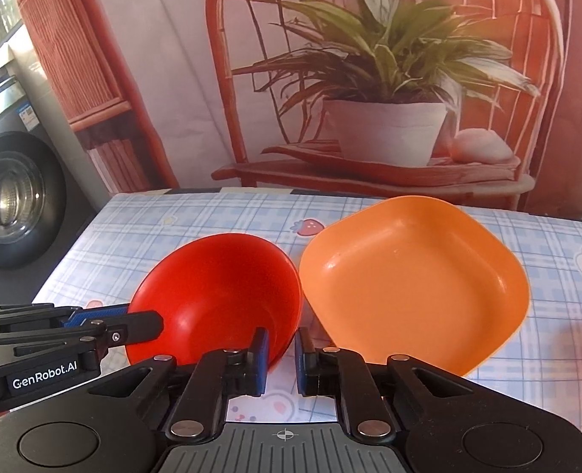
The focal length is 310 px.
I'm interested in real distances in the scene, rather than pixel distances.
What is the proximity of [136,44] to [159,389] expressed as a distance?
431 mm

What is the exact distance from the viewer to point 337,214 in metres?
0.31

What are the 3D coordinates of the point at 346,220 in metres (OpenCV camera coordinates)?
(0.043, -0.013, 0.247)

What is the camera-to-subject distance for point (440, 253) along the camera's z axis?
0.24 meters

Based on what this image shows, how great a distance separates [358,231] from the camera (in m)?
0.25

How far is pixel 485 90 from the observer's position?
28.4 centimetres

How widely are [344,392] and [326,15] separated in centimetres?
34.1

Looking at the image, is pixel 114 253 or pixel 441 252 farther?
pixel 114 253

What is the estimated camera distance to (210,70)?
0.35m

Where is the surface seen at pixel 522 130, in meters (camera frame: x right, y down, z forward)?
(0.287, -0.137, 0.302)

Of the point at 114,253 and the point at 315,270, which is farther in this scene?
the point at 114,253

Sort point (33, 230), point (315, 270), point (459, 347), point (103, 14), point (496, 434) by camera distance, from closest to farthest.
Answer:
1. point (496, 434)
2. point (459, 347)
3. point (315, 270)
4. point (103, 14)
5. point (33, 230)

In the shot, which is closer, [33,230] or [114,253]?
[114,253]

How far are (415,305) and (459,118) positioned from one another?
0.24m

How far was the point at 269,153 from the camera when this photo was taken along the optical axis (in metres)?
0.43

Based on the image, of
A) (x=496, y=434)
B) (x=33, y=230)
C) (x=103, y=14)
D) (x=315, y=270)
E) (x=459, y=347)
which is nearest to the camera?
(x=496, y=434)

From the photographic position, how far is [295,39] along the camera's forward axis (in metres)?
0.30

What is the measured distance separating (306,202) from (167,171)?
0.903ft

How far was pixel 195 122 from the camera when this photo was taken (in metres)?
0.41

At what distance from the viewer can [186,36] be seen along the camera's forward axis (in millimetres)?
319

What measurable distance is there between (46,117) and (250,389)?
1332 millimetres

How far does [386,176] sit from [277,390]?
0.994 ft

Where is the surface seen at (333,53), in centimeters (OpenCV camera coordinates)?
(4.8, -20.1, 30.6)
